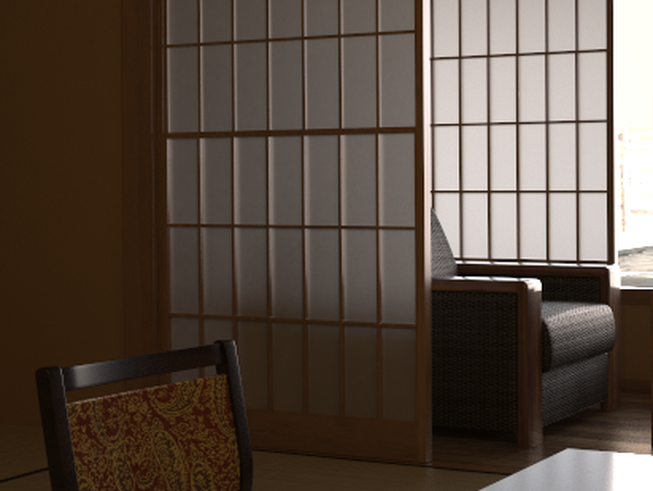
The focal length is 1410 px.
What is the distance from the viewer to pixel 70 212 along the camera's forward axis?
488 centimetres

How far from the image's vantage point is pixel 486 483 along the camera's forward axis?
394cm

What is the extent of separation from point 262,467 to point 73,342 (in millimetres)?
1008

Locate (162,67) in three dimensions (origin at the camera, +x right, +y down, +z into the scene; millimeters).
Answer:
(-536, -587, 4675)

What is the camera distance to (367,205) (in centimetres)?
789

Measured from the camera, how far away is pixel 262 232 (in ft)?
25.7

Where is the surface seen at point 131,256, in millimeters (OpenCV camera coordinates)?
(-644, 35, 4745)

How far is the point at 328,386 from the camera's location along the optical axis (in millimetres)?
7432

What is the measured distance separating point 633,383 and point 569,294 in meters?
0.71

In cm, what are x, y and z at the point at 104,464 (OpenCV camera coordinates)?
(-38, 38, 247)

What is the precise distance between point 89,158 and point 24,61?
44 cm

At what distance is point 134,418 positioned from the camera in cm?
256

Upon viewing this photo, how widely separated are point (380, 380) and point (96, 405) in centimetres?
191

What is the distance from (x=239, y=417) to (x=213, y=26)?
5.85m

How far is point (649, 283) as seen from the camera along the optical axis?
6.20 metres

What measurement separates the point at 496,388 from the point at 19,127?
1.89 metres

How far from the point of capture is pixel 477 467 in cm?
415

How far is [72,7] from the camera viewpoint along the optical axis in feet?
15.9
